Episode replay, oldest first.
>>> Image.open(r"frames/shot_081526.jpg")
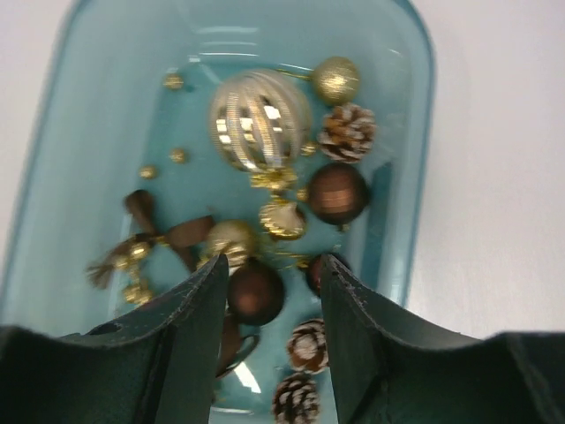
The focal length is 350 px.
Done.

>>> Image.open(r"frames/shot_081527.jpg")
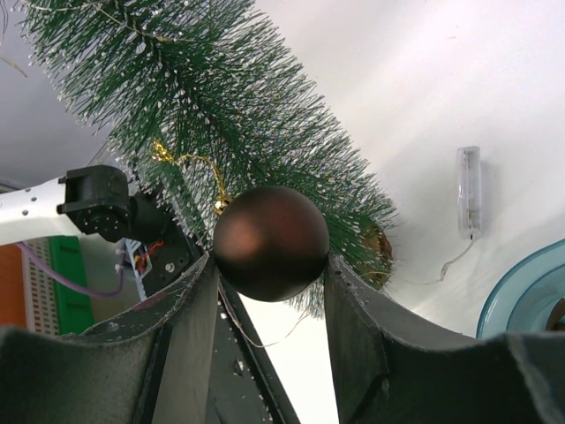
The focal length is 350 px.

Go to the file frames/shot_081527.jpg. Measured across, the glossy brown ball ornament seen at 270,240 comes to 4.5 centimetres.
